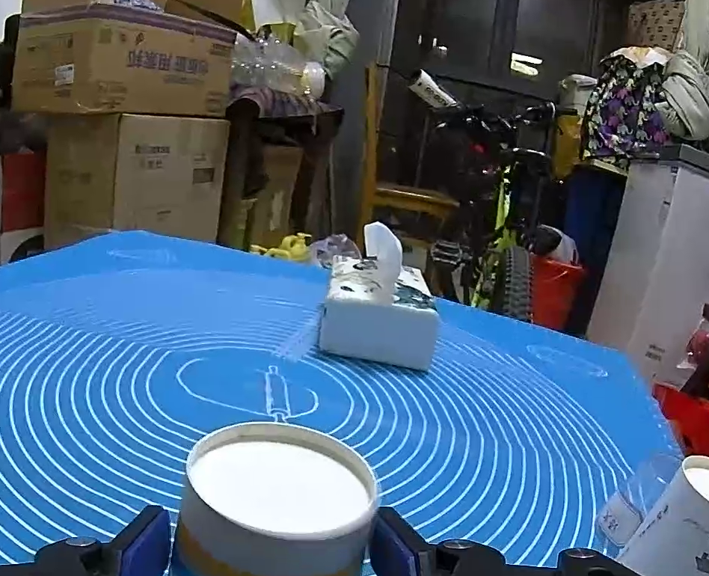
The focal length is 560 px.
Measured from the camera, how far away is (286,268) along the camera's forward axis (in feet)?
2.202

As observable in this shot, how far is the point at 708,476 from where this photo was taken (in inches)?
7.86

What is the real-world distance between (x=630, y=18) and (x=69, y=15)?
2587mm

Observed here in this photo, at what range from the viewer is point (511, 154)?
1.059 m

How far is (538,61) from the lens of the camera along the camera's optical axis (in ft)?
9.670

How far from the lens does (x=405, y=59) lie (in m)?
2.766

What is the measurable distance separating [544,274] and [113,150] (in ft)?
5.517

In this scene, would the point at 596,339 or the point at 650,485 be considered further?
the point at 596,339

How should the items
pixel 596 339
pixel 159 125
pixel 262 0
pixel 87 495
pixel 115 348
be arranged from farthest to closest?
pixel 262 0 > pixel 596 339 > pixel 159 125 > pixel 115 348 > pixel 87 495

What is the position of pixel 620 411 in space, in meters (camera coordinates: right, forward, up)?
(0.240, 0.451, -0.098)

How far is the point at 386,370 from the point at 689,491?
0.895 feet

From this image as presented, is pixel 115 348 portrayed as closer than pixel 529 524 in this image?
No

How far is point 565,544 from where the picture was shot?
0.857 feet

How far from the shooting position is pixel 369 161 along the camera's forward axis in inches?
83.91

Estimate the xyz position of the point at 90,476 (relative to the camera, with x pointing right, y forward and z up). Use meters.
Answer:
(-0.130, 0.241, -0.090)

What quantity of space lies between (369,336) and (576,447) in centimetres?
18.0

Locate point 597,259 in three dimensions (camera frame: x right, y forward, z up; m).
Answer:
(0.985, 2.116, 0.148)

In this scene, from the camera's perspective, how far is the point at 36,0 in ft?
3.129

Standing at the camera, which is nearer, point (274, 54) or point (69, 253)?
point (69, 253)

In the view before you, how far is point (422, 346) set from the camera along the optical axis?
439 mm

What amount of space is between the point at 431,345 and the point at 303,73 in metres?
1.478

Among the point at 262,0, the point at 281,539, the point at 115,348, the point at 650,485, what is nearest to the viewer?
the point at 281,539

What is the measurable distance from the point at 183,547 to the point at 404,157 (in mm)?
3189
